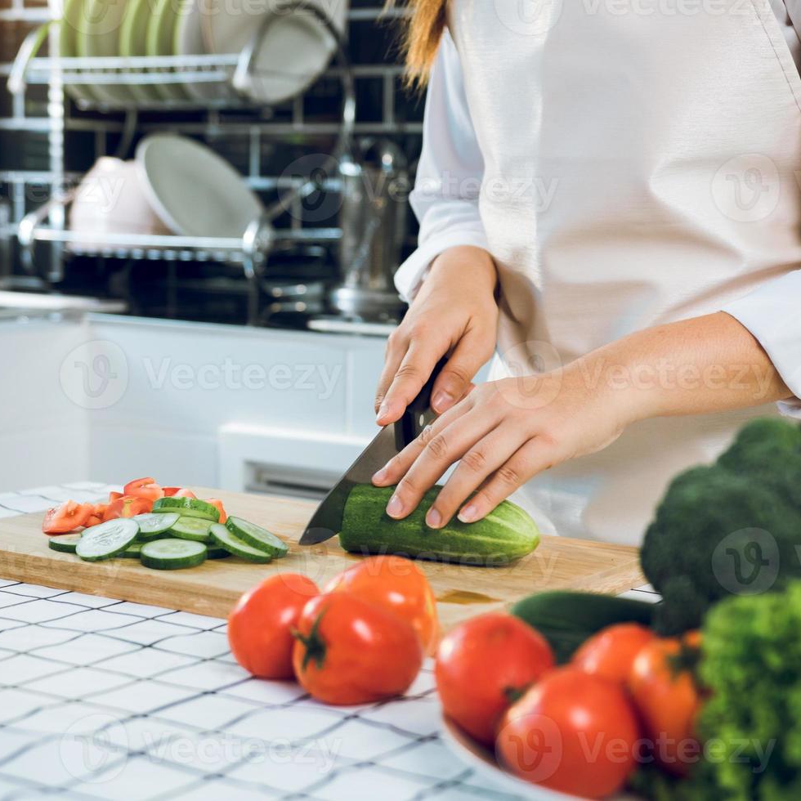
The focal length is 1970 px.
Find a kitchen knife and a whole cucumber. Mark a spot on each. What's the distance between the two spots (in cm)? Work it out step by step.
Kitchen knife: at (370, 463), depth ≈ 146.2 cm
Whole cucumber: at (436, 542), depth ≈ 140.0 cm
Offset in the image plane ≈ 7.1 cm
Depth offset = 146.2 − 140.0 = 6.2 cm
Distance = √(offset in the image plane² + depth offset²) = √(7.1² + 6.2²) = 9.4 cm
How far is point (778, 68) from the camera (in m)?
1.433
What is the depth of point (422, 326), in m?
1.515
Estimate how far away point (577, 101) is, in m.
1.506
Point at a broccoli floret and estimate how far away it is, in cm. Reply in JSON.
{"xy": [773, 514], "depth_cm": 100.4}
